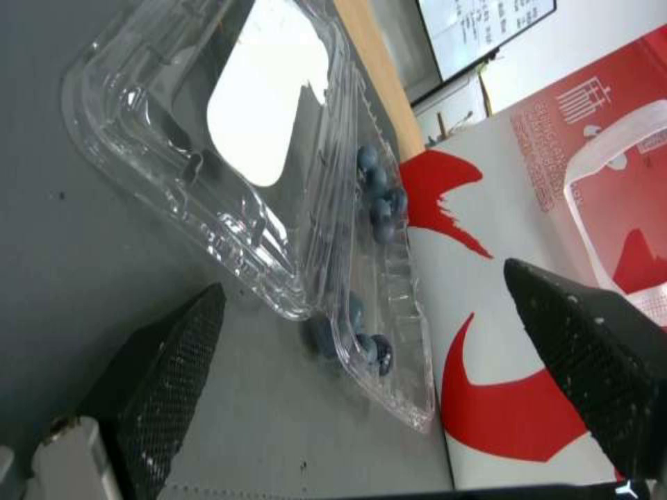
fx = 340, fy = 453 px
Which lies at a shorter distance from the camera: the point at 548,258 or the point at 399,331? the point at 399,331
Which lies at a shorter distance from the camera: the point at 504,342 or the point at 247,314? the point at 247,314
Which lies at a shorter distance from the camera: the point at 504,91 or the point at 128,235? the point at 128,235
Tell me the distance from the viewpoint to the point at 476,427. approximately 0.318 m
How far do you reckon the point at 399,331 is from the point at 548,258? approximately 0.165 m
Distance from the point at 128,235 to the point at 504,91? approximately 3.530 m
